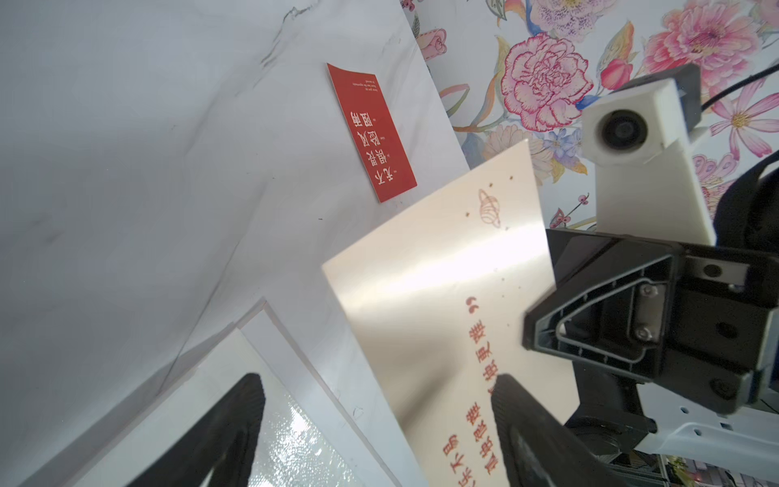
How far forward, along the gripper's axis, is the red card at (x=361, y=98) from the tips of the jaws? Estimated 28.7 centimetres.
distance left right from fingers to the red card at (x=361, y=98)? That's 2.8 centimetres left.
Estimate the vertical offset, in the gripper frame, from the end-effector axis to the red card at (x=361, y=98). You'd move 7.9 centimetres up.
